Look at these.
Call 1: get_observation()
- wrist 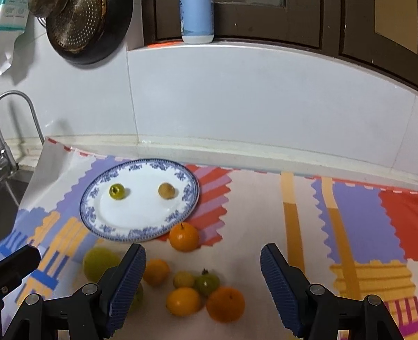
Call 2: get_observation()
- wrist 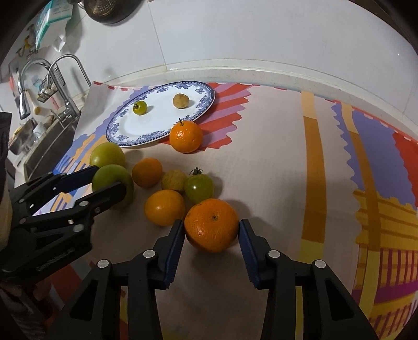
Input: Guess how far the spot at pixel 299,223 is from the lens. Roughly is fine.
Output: 13cm
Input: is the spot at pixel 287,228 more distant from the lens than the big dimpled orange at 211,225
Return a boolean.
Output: true
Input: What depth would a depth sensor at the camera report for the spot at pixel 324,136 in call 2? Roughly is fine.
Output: 18cm
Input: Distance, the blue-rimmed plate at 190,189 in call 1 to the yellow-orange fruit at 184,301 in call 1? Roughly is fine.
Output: 21cm
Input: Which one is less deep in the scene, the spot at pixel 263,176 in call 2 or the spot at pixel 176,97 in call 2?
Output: the spot at pixel 263,176 in call 2
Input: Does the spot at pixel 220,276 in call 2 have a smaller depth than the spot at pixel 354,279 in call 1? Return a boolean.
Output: true
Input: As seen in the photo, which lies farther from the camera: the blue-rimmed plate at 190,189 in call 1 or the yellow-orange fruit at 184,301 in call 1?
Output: the blue-rimmed plate
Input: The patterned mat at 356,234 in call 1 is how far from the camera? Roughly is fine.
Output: 29cm
